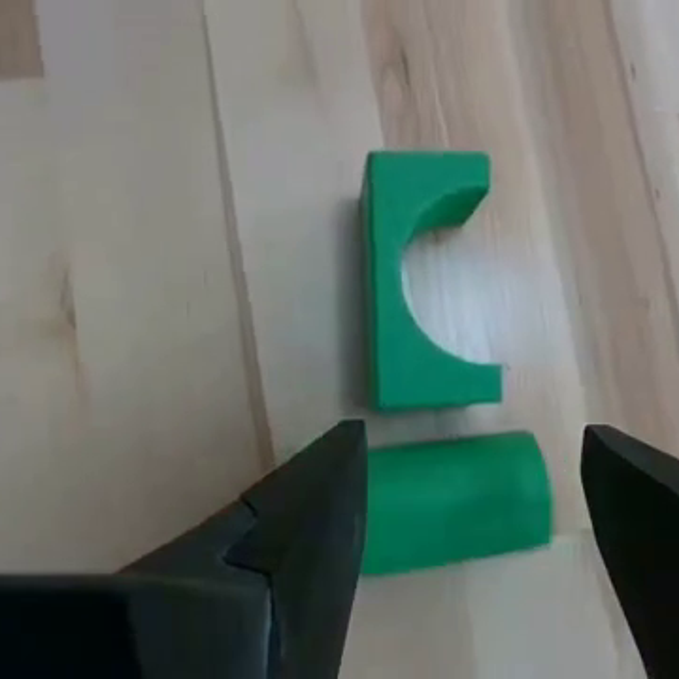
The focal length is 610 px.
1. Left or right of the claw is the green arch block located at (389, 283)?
Left.
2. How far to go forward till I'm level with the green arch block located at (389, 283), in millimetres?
Approx. 40 mm.
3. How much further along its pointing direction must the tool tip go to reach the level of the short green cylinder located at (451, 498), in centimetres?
Approx. 2.0 cm.
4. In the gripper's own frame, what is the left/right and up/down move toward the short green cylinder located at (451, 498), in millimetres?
Left: 5 mm / down: 25 mm.
